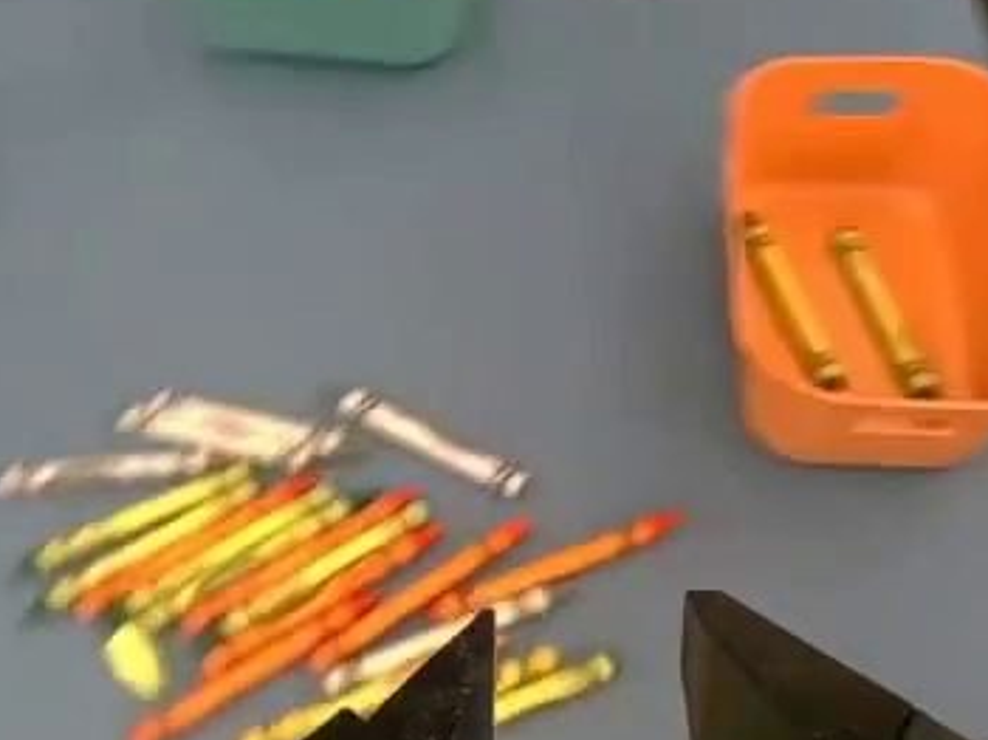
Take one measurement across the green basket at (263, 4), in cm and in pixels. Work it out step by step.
True span ≈ 13.5 cm
Edges: (182, 11), (467, 11)
Span in pixels = 467 - 182 = 285 px
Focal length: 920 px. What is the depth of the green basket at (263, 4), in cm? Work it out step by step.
Distance from the camera = focal length * true span / span in pixels = 920 * 13.5 / 285 = 43.6 cm
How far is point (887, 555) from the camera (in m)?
0.315
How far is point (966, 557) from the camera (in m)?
0.313
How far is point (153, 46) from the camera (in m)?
0.460
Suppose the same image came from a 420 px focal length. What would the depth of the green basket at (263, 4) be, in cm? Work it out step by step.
Distance from the camera = focal length * true span / span in pixels = 420 * 13.5 / 285 = 19.9 cm
